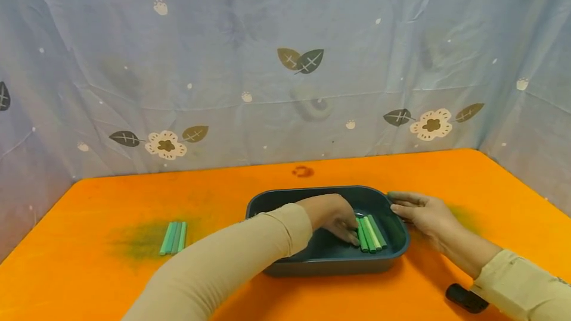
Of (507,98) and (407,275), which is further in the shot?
(507,98)

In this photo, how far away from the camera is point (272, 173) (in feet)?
2.174

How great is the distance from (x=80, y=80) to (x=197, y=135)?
25.2 centimetres

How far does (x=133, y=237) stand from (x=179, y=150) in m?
0.233

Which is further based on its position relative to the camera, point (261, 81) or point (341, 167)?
point (341, 167)

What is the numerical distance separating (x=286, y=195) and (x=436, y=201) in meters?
0.238

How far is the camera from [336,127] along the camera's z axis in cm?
64.8

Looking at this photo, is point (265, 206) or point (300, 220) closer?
point (300, 220)

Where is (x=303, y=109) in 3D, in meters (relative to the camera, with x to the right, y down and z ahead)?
(0.040, -0.125, 0.608)

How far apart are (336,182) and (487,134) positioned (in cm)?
38.8

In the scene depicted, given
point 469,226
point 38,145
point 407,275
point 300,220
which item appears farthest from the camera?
point 38,145

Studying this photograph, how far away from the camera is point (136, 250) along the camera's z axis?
48.5cm

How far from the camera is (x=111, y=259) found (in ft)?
1.534

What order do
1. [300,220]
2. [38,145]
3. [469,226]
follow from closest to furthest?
[300,220] → [469,226] → [38,145]

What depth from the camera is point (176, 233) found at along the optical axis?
506 millimetres

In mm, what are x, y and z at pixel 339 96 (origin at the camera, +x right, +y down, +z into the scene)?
(116, -152, 596)

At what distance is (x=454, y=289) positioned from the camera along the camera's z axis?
15.18 inches

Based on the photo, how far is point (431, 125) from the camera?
660 millimetres

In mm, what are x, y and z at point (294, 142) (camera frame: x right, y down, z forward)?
(22, -48, 660)

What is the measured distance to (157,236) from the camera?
1.680 feet

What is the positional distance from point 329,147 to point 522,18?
0.454 m

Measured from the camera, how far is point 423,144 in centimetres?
69.6

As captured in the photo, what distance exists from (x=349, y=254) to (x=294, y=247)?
0.516 ft
